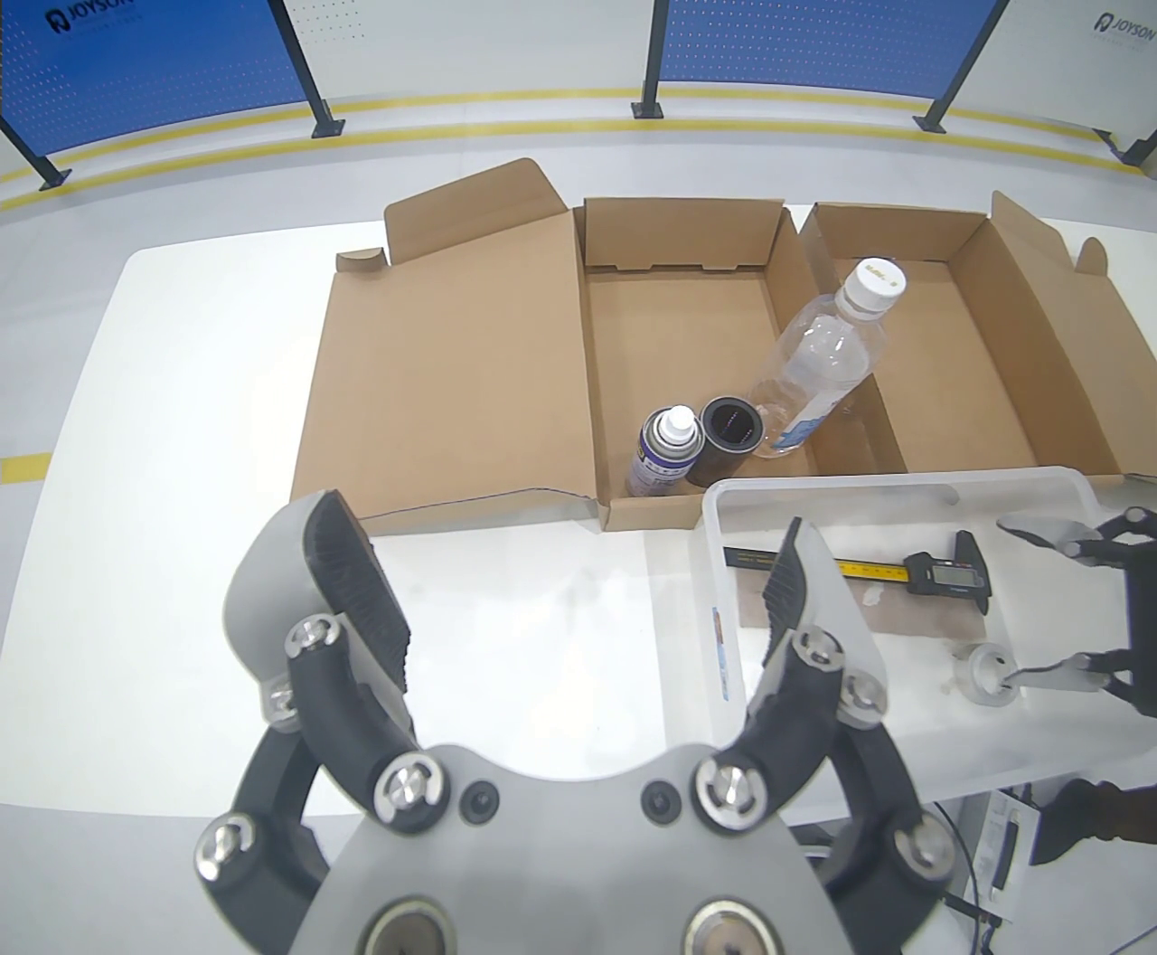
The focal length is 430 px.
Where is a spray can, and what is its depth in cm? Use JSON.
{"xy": [672, 432], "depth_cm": 29.0}
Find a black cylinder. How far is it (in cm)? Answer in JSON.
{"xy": [733, 426], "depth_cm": 34.4}
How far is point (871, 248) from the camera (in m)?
0.476
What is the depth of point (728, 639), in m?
0.258
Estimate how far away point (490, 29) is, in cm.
168.1
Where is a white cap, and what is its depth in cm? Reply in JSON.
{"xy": [873, 287], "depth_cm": 23.5}
